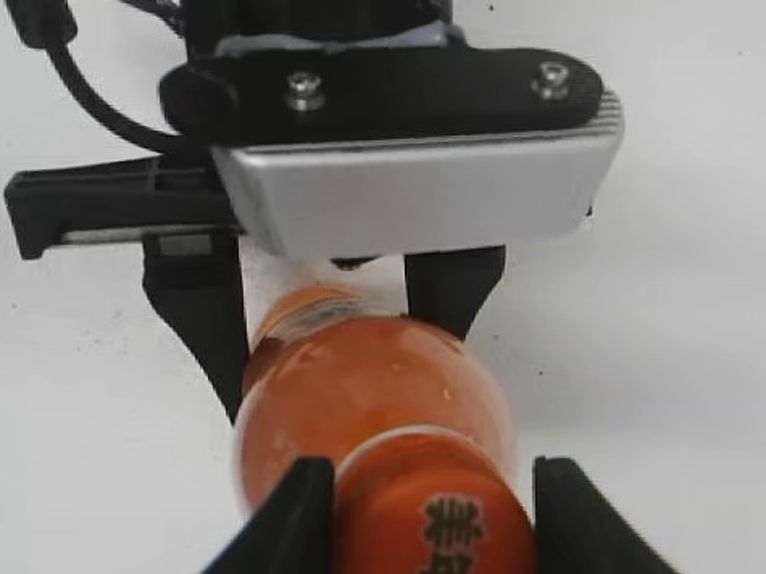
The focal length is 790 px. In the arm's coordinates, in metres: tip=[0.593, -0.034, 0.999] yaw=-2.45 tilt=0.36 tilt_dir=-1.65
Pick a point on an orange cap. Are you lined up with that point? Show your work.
Orange cap: at (437, 568)
Going straight down, the gripper lands at: (436, 523)
Gap right in the picture ≈ -0.004 m
Gap up in the picture ≈ 0.001 m
Picture right, in the arm's axes = (cos(yaw), sin(yaw)) = (cos(-2.45), sin(-2.45)) = (-0.770, -0.638)
Picture up, in the arm's axes = (-sin(yaw), cos(yaw)) = (0.638, -0.770)
Move = gap right · picture right + gap up · picture up = -0.004 · (-0.770, -0.638) + 0.001 · (0.638, -0.770) = (0.004, 0.002) m
New position = tip + move = (0.593, -0.034) + (0.004, 0.002) = (0.597, -0.032) m
Distance to move = √(0.004² + 0.002²) = 0.004 m
Lined up (within 0.02 m)? 0.004 < 0.02, so yes
